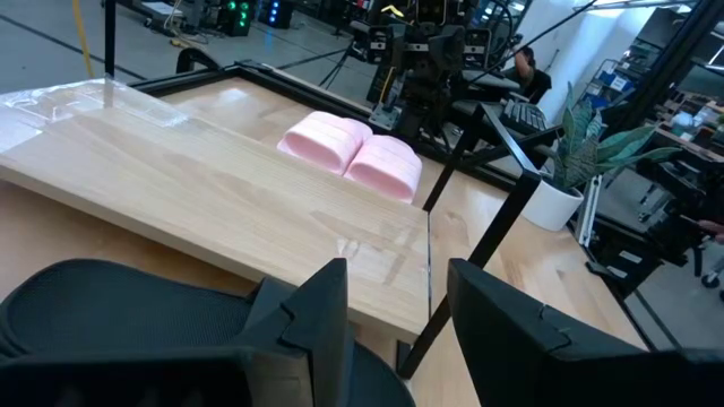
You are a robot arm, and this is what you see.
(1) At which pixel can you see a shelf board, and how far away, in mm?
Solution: (x=194, y=180), 303mm
